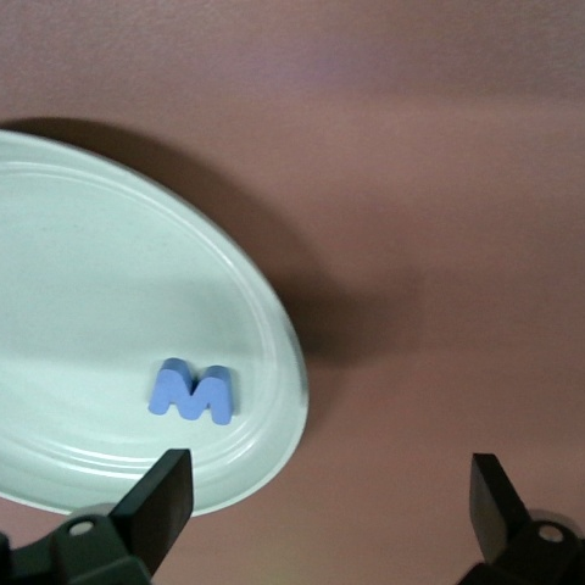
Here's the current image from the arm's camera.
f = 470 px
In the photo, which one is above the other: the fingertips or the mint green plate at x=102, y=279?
the mint green plate at x=102, y=279
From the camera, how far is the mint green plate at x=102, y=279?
0.193 m
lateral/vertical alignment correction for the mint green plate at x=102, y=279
left: 0.096 m / up: 0.067 m
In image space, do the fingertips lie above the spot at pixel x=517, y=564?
yes
